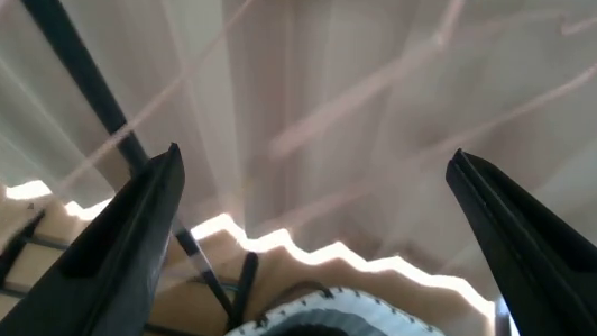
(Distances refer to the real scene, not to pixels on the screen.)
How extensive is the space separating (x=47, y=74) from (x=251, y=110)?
0.406 metres

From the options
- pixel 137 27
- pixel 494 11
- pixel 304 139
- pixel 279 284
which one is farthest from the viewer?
pixel 279 284

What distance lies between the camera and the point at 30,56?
0.632 meters

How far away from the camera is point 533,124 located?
53.2 centimetres

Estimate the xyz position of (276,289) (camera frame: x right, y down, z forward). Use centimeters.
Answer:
(-6.8, 37.7, 111.4)

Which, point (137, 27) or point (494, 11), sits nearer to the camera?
point (494, 11)

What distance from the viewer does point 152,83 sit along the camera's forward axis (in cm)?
65.2

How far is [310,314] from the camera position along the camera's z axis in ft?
2.736

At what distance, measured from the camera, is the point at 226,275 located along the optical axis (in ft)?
3.684

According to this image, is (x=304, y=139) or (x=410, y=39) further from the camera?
(x=304, y=139)

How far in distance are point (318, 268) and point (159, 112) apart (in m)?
0.695

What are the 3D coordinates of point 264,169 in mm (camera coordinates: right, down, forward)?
(-74, 3, 784)

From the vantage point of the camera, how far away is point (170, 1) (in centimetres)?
48.2

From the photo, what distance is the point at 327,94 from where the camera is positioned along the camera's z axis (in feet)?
1.875

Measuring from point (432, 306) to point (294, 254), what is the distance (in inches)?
18.00

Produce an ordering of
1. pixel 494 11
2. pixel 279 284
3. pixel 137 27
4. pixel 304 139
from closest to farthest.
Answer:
pixel 494 11, pixel 137 27, pixel 304 139, pixel 279 284

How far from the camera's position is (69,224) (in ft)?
3.932

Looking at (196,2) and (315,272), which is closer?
(196,2)

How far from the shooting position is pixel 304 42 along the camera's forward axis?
49.0 centimetres

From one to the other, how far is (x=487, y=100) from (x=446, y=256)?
23.50 inches

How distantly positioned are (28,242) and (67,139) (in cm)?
57.2

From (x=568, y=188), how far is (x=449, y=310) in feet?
2.041

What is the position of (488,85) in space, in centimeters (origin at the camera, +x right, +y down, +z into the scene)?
(25.6, -11.0, 49.1)
